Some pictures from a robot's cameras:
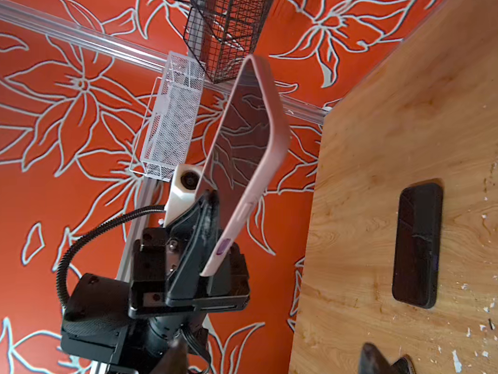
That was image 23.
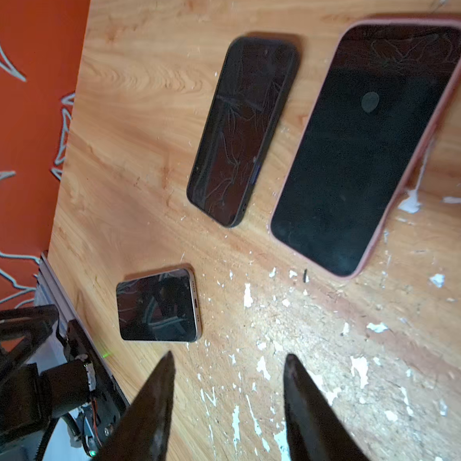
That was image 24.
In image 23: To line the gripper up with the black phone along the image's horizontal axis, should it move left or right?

right

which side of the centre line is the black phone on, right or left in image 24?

left

